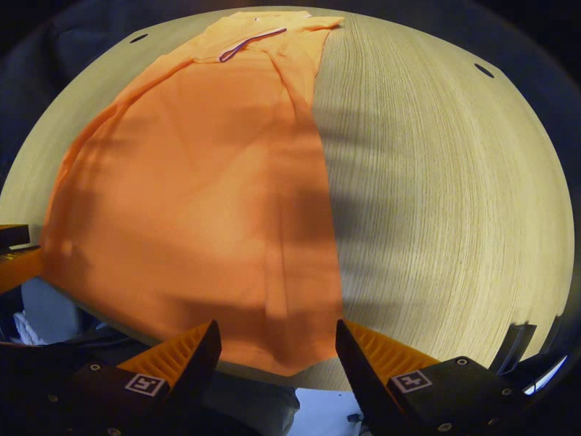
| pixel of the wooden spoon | Not in the image |
| pixel (325, 144) ↔ the table at (444, 202) distance | 4.8in |
